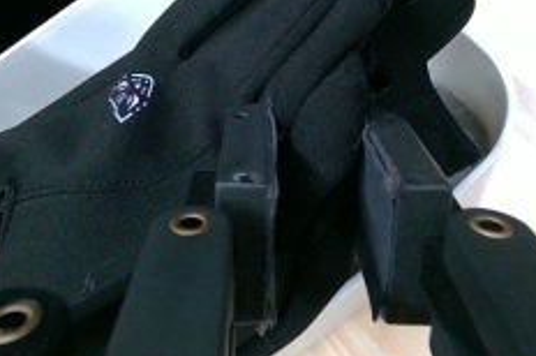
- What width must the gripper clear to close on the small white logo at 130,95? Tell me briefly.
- About 1.3 cm, judging by the image.
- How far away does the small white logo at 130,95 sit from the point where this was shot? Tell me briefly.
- Roughly 12.5 cm from the viewpoint.
